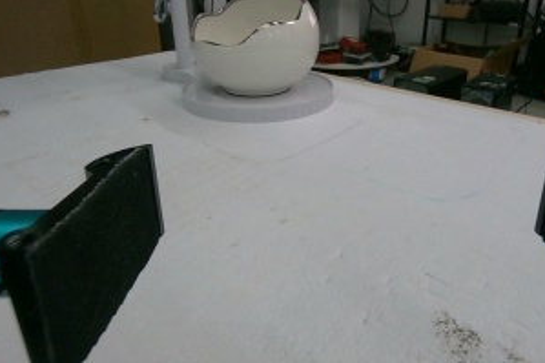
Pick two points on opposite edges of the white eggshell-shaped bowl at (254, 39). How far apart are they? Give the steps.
Physical size ≈ 12.8 cm
Edges: (197, 66), (318, 24)
Size in the image = √((318 − 197)² + (66 − 24)²) = 128 px
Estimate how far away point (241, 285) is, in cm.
18.4
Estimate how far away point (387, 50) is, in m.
3.33
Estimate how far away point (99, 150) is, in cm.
32.0
